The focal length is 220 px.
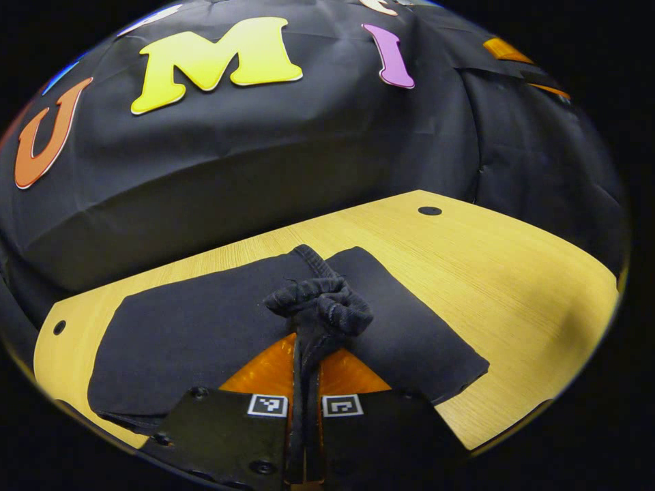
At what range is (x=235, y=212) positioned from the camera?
0.36 m

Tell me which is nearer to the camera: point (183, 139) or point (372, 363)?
point (372, 363)

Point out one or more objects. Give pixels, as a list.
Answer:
- wooden table (490, 273)
- jeans (323, 307)

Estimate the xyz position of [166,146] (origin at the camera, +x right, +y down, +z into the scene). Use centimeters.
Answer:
(-25.9, -18.9, 25.0)

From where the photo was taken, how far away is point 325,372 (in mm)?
97

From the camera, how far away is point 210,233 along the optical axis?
35.9 centimetres

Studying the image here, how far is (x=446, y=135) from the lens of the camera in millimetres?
490

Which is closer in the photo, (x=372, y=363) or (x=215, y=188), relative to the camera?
(x=372, y=363)

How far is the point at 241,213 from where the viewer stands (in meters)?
0.37

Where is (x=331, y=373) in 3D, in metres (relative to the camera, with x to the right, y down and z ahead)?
(0.003, 0.076, 0.096)

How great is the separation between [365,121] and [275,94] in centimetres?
20.0

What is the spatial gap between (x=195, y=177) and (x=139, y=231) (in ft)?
0.54

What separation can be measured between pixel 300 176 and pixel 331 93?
21.0 centimetres

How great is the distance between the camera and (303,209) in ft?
1.40

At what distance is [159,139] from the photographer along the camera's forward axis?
0.24 m

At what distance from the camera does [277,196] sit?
0.39 metres

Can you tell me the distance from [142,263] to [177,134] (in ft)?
0.94

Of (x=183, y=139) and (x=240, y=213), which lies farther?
(x=240, y=213)
